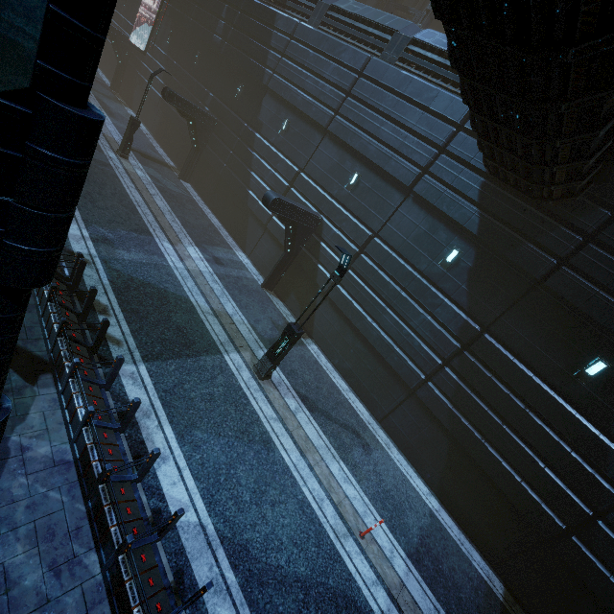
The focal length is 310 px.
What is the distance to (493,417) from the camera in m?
10.9

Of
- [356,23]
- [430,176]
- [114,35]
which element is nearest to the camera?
[430,176]

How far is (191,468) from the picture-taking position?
24.3 ft

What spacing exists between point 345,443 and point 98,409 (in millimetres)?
8122

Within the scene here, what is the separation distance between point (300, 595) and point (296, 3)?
26614mm

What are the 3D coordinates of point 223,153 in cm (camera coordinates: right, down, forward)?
(-564, -1034, 2061)

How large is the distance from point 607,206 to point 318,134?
1254 centimetres

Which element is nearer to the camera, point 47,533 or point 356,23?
point 47,533

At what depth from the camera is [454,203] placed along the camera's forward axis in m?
11.9

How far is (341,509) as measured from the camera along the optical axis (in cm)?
902

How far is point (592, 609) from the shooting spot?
941cm

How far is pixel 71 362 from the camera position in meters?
6.61

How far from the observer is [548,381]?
10.4 meters

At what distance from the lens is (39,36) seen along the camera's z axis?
1.46 m

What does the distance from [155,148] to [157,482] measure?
26.1 metres

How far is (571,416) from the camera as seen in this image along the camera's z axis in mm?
9688

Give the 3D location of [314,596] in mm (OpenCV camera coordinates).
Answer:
(161, 6489, 6887)

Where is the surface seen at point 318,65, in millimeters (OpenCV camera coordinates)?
(579, -12661, 16109)

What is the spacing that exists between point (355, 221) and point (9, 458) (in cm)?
1363

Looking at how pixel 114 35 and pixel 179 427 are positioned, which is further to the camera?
pixel 114 35

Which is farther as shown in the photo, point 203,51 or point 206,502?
point 203,51

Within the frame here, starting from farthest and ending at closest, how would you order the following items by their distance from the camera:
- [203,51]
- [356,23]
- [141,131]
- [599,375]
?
[141,131] → [203,51] → [356,23] → [599,375]

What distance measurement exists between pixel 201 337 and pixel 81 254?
439 cm
